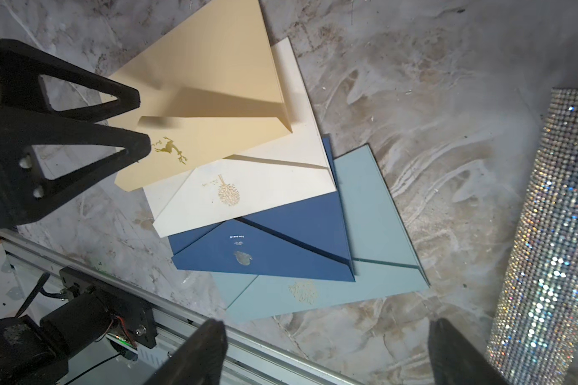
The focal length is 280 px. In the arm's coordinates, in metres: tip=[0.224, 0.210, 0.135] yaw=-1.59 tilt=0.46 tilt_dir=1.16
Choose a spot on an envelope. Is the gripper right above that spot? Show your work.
Envelope: pixel (212, 109)
Going straight down, the gripper lands at: (402, 200)
Error right in the image ≈ -0.165 m
Error up in the image ≈ 0.053 m
Image right, in the arm's axes = (cos(yaw), sin(yaw)) = (cos(-1.59), sin(-1.59)) = (-0.019, -1.000)
Image up, in the arm's axes = (-sin(yaw), cos(yaw)) = (1.000, -0.019)
Move = error right * image right + error up * image up = -0.165 * (-0.019, -1.000) + 0.053 * (1.000, -0.019) = (0.056, 0.164) m
Goal = tip + move = (0.224, 0.210) + (0.056, 0.164) = (0.280, 0.374) m
Distance to move = sqrt(0.056^2 + 0.164^2) = 0.173 m
Lined up (within 0.02 m)? 0.173 >= 0.02, so no
